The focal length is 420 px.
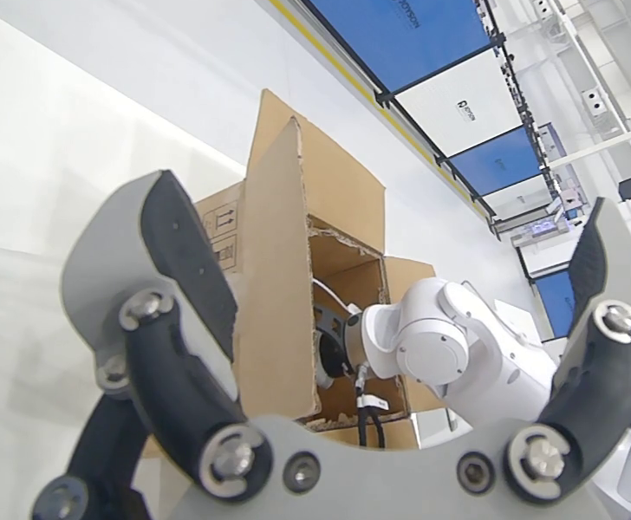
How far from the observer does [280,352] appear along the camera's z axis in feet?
0.967

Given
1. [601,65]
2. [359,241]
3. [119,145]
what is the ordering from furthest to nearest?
[601,65], [359,241], [119,145]

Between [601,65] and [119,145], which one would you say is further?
[601,65]

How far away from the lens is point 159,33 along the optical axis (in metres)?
1.508

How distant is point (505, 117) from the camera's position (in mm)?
3718

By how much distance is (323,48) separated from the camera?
8.881 ft

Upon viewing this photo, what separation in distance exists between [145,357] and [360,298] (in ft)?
1.937

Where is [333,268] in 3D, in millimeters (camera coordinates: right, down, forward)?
(30, 13, 682)

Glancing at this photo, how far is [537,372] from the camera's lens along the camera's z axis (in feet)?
1.395

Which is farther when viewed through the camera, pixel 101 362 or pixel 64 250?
pixel 64 250

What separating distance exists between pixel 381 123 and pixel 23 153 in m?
3.120

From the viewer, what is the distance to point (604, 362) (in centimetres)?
7.2

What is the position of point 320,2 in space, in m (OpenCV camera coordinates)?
(0.003, -1.652, 2.451)

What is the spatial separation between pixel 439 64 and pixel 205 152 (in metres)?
2.984

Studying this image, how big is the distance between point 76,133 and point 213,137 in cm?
117.2

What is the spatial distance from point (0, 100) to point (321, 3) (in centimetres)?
254.3

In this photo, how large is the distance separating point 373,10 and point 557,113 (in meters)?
5.141

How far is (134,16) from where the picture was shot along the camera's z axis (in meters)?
1.429

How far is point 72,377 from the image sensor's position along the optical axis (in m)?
0.428

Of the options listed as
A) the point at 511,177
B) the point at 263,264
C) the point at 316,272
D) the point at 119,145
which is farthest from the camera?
the point at 511,177

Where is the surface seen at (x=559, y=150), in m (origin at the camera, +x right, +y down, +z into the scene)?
(3.984, -1.737, 6.079)

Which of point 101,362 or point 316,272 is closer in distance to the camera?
point 101,362

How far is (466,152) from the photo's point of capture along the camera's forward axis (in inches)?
166.19
